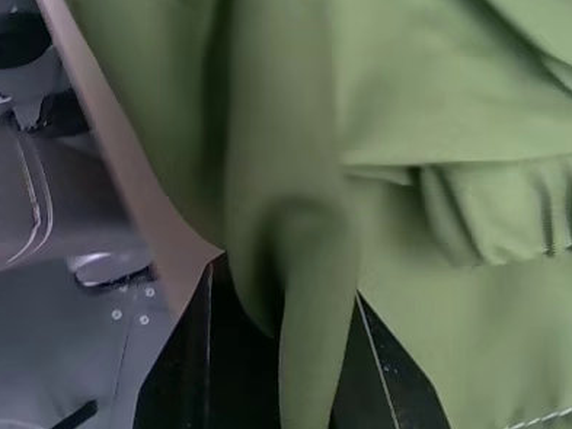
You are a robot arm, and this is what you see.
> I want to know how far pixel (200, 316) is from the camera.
I'd say 6.8 cm.
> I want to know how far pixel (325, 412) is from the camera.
I'd say 6.1 cm.
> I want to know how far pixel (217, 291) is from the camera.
I'd say 6.9 cm.
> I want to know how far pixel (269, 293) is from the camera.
I'd say 6.9 cm.
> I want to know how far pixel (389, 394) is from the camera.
I'd say 6.4 cm.
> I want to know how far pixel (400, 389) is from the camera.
I'd say 6.5 cm.
